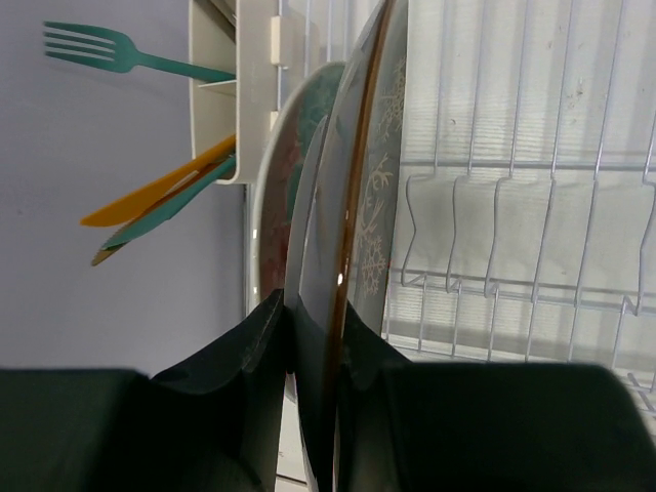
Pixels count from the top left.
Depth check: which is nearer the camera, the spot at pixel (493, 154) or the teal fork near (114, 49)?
The teal fork near (114, 49)
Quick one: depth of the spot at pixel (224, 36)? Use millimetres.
274mm
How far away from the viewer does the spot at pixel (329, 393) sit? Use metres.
0.109m
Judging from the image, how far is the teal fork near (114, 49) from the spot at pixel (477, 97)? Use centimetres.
27.1cm
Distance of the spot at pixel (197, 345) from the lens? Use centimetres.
39.9cm
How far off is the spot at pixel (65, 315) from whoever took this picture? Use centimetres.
25.6cm
